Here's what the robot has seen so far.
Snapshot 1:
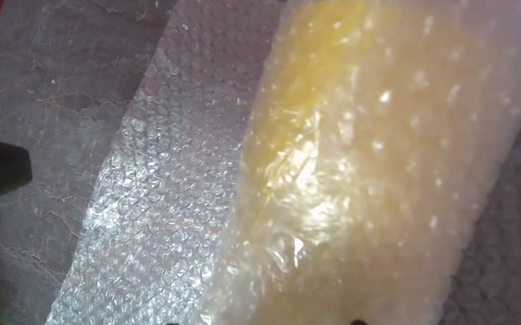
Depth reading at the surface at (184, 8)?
23.2 centimetres
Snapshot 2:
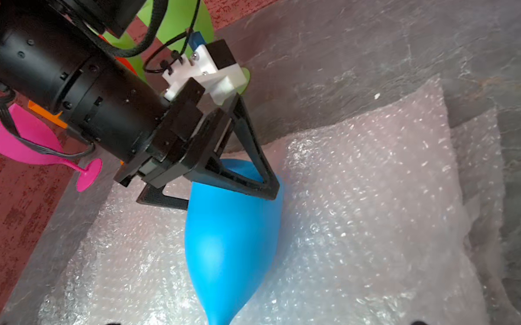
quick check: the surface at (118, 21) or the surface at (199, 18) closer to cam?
The surface at (118, 21)
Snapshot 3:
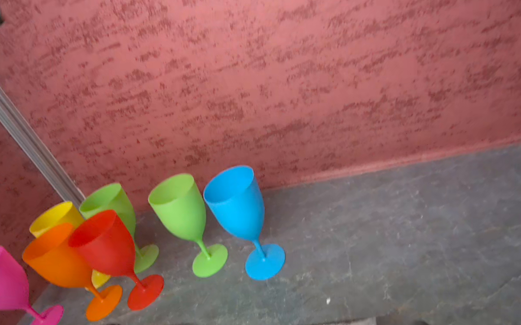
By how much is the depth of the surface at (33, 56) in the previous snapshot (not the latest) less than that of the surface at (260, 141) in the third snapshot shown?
48.2 centimetres
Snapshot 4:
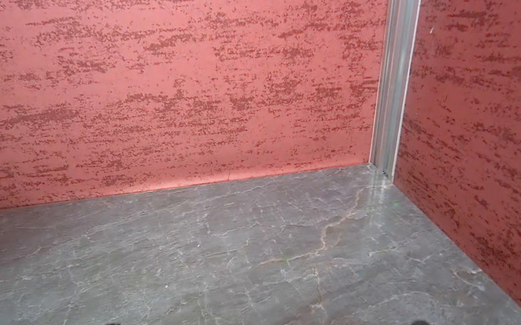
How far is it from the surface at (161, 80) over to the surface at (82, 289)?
27.6 centimetres
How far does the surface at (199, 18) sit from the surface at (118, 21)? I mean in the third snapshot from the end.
20.4 centimetres
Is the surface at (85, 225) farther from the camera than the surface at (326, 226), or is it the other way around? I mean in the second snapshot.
The surface at (85, 225)
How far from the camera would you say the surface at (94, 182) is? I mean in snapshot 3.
82.6 centimetres
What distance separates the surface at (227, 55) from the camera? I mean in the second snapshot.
27.6 centimetres
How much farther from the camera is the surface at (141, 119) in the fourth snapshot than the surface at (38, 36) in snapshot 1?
13.0 centimetres
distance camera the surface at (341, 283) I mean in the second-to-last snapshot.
43.2 centimetres
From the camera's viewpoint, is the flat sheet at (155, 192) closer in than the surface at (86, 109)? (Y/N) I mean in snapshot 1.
Y
